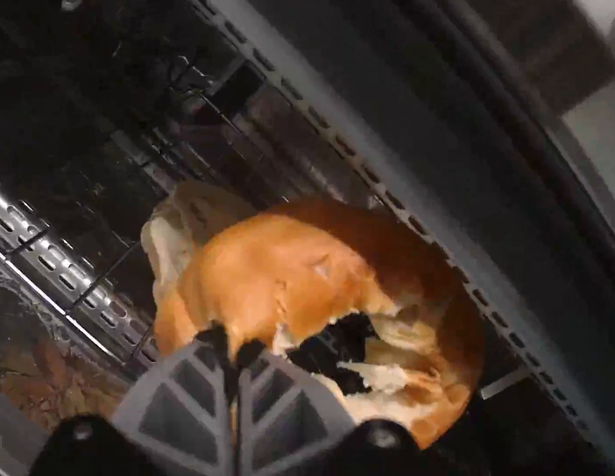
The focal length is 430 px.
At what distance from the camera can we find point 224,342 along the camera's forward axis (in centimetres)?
10.8

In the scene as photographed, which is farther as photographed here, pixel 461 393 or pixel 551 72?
pixel 461 393

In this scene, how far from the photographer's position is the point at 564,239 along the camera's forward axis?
0.308 feet

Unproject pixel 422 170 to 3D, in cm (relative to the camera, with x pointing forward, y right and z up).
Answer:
(9.4, 2.5, 1.4)

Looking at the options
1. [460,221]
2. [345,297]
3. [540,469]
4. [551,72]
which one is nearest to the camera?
[551,72]

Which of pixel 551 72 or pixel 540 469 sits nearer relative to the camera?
pixel 551 72

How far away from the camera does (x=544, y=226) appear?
9.4 cm

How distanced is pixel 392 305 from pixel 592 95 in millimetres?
76

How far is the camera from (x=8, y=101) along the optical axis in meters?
0.150

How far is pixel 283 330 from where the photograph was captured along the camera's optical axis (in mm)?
114

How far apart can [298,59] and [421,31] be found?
24 mm

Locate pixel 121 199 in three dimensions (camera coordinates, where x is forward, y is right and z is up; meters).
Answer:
(0.290, -0.132, 0.028)

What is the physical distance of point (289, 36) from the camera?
0.275 feet

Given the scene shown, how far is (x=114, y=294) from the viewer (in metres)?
0.208

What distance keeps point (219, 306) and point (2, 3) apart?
0.116m

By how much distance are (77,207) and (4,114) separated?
9.2cm

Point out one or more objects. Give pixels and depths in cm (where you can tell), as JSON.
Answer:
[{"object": "wire rack", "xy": [100, 287]}, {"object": "golden-brown bagel", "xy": [295, 284], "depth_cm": 11.7}]

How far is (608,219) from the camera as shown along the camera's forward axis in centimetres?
8.2
